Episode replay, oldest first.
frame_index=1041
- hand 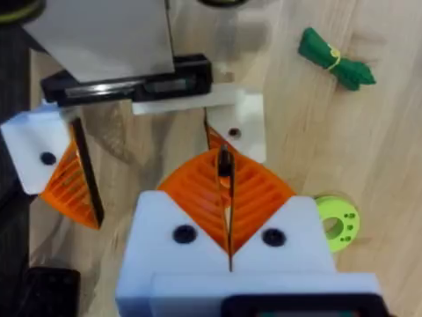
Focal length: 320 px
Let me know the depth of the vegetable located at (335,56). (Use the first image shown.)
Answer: 361mm.
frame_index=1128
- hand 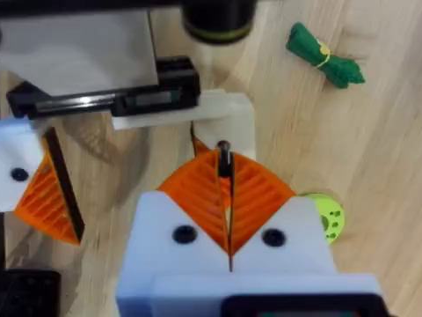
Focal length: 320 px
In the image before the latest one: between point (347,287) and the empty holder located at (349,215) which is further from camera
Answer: Probably the empty holder located at (349,215).
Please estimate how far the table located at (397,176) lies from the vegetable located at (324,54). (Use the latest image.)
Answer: It comes to 232mm.
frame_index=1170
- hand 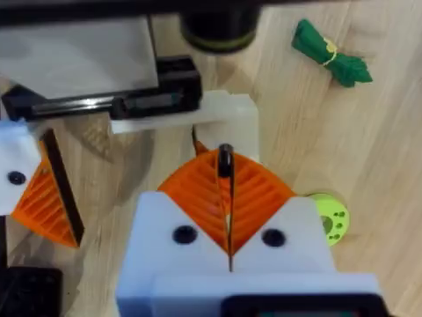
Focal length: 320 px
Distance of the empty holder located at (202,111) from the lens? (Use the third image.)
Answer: Estimated at 185mm.
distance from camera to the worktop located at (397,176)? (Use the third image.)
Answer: About 449mm.
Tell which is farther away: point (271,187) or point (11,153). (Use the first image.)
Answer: Point (11,153), I'd say.
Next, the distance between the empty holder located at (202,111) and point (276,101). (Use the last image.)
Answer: That's roughly 218mm.
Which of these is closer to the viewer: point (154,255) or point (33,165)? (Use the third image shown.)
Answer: That's point (154,255).
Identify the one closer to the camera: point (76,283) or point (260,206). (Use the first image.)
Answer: It looks like point (260,206) is nearer.
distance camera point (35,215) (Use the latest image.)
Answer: Depth: 224mm.
